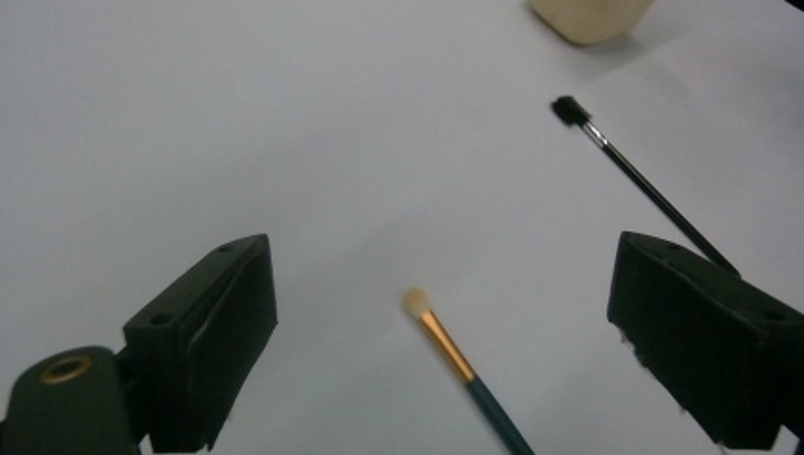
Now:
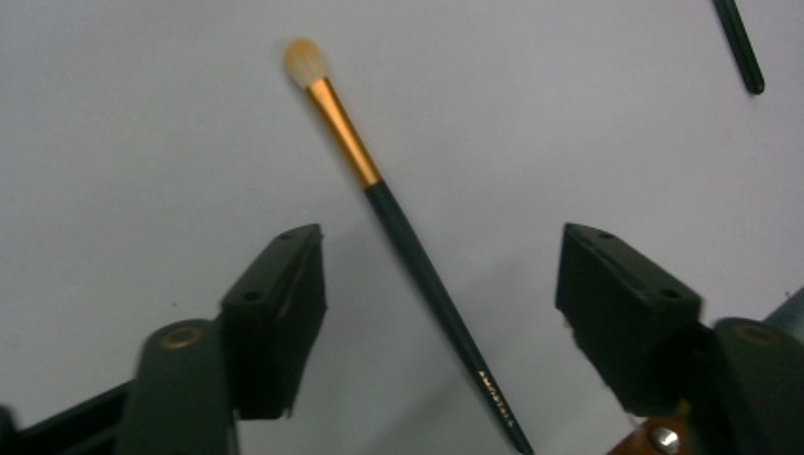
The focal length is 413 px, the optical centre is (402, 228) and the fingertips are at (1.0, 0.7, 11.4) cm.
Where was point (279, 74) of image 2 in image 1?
[401, 311]
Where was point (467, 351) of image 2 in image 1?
out of view
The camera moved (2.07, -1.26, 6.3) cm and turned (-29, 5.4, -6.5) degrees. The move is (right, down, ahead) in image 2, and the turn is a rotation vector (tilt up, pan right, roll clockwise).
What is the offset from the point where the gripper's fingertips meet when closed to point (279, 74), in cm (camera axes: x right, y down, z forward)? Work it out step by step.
Same point in image 1: (401, 311)
Lens distortion: small
Without the rotation = (401, 311) rotated by (29, -5.4, 6.5) degrees = (363, 94)
Disparity in x = 363 - 279 = 84 px
Pixels from centre = 363 - 402 = -39 px
Depth = (focal length × move right - pixels from centre × move ahead) / disparity = (413 × 2.07 - (-39) × 6.3) / 84 = (854.91 - (-245.7)) / 84 = 1100.61 / 84 = 13.1 cm
Right of the camera = (x - centre x) × depth / focal length = (279 - 402) × 13.1 / 413 = -3.9 cm
Down from the camera = (y - centre y) × depth / focal length = (74 - 228) × 13.1 / 413 = -4.9 cm
From the fingertips = (right, down, depth) - fingertips = (-3.9, -4.9, 13.1) - (1.0, 0.7, 11.4) = (-4.9, -5.6, 1.7) cm
Between the fingers? no
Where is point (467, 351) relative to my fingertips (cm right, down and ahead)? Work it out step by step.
Same point in image 1: out of view, so can't triangulate
Depth by eye ≈ 14.2 cm
Right of the camera = (x - centre x) × depth / focal length = (467 - 402) × 14.2 / 413 = 2.2 cm
Down from the camera = (y - centre y) × depth / focal length = (351 - 228) × 14.2 / 413 = 4.2 cm
From the fingertips = (right, down, depth) - fingertips = (2.2, 4.2, 14.2) - (1.0, 0.7, 11.4) = (1.2, 3.5, 2.8) cm
Between the fingers? no
